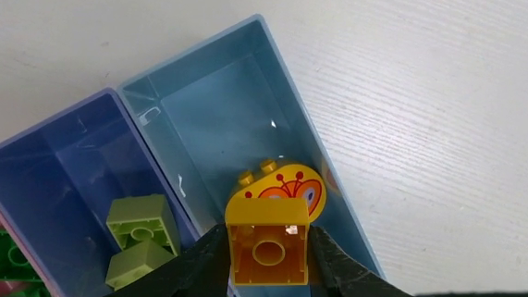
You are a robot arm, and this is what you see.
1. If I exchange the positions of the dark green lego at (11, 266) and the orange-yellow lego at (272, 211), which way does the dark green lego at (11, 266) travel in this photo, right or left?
Right
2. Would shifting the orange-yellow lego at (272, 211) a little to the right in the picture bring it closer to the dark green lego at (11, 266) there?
No
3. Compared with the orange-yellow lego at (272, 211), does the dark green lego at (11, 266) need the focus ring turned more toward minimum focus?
No
